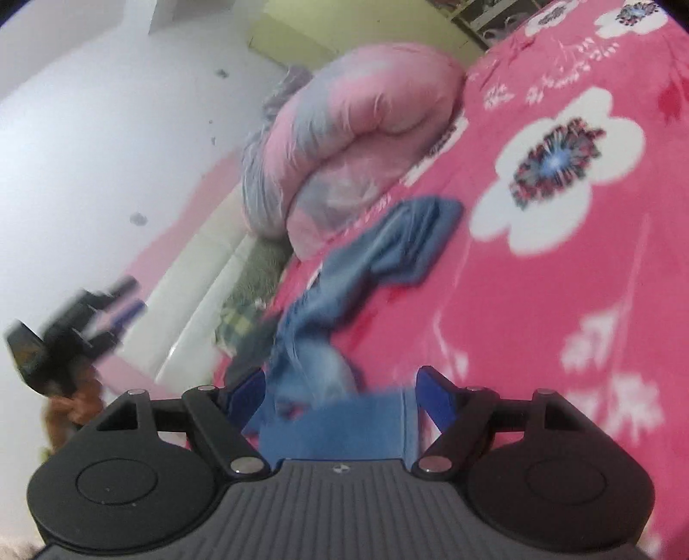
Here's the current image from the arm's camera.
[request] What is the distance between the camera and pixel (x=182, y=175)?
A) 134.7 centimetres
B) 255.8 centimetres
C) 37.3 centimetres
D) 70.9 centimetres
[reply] A
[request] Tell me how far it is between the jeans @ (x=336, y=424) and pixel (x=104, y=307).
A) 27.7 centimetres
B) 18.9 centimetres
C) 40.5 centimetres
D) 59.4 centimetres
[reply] A
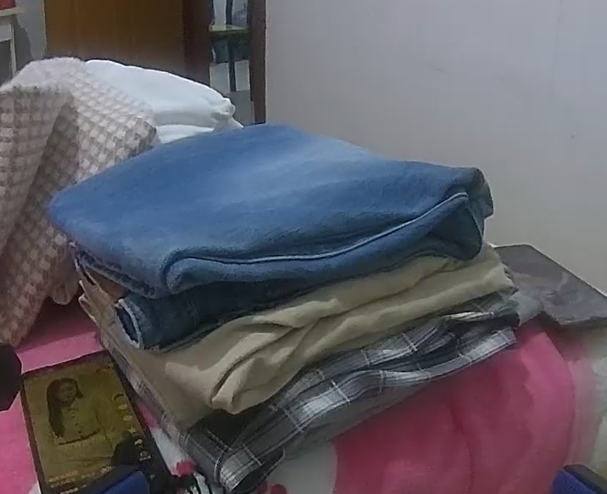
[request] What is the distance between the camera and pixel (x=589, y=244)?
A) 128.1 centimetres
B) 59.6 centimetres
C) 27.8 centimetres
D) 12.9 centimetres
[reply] A
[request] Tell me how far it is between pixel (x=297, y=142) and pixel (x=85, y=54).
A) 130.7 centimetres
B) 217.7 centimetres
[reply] B
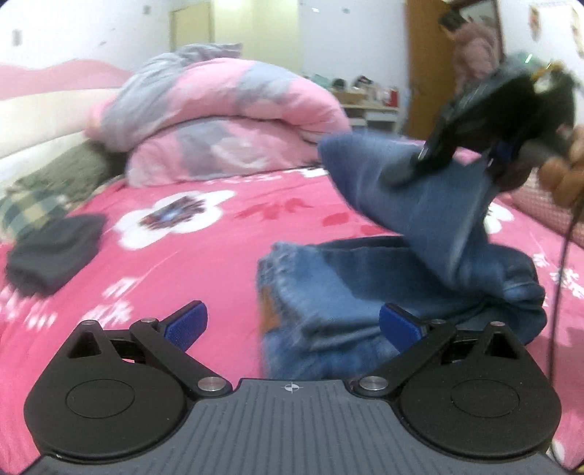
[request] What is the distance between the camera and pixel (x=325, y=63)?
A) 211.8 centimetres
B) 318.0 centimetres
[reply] A
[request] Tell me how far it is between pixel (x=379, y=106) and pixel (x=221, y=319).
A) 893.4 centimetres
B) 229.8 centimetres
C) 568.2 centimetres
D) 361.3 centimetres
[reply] B
